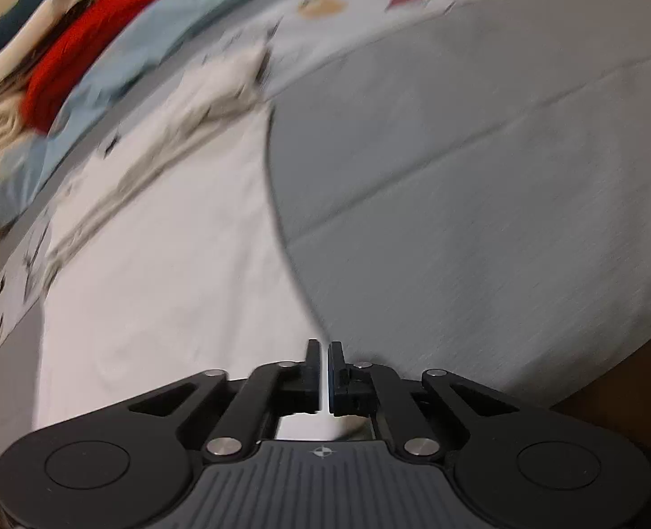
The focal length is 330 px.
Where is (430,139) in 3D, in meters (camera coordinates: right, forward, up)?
(0.079, 0.232, 0.094)

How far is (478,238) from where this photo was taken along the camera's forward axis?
0.190 meters

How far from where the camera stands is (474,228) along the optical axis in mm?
193

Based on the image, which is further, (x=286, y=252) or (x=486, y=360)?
(x=286, y=252)

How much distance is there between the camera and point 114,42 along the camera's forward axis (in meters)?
0.592

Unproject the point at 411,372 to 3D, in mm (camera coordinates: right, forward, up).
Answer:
(48, 175, -60)

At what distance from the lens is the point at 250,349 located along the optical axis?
0.224 m

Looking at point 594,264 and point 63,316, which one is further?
point 63,316

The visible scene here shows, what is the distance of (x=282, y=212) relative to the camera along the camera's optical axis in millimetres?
263

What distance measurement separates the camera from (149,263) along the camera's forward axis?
0.312 meters

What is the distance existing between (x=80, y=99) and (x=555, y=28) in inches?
40.79

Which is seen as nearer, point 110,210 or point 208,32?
point 110,210

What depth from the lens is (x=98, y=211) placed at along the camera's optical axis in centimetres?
41.9

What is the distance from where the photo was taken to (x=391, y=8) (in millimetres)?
336

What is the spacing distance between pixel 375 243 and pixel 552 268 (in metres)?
0.114

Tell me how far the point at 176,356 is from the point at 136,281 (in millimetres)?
113

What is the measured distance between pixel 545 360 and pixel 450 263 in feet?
0.266

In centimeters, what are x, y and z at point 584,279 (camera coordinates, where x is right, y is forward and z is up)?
(15.0, 15.2, -0.8)

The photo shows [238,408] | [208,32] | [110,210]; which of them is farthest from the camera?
[208,32]

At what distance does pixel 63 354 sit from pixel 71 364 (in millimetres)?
35

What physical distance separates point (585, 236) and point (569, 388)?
91 mm

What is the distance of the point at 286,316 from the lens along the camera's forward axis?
0.729 ft

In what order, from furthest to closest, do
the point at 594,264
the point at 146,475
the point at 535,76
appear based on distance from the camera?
the point at 535,76
the point at 594,264
the point at 146,475
